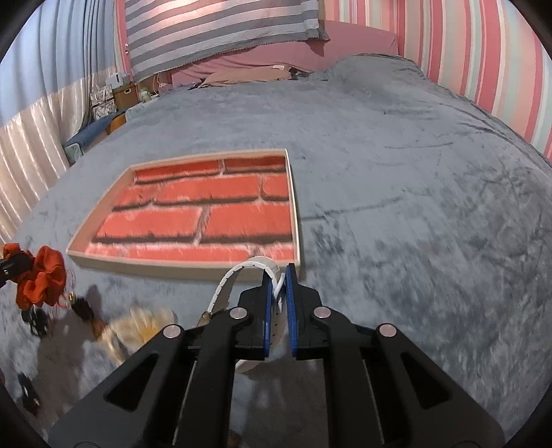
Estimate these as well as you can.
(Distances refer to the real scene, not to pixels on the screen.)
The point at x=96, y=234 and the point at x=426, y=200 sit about 55.2 cm from each other.
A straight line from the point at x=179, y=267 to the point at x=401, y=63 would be 173.3 cm long.
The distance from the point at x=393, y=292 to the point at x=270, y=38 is 184.8 cm.
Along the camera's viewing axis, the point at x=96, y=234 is 26.6 cm out.
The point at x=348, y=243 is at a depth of 24.5 cm.
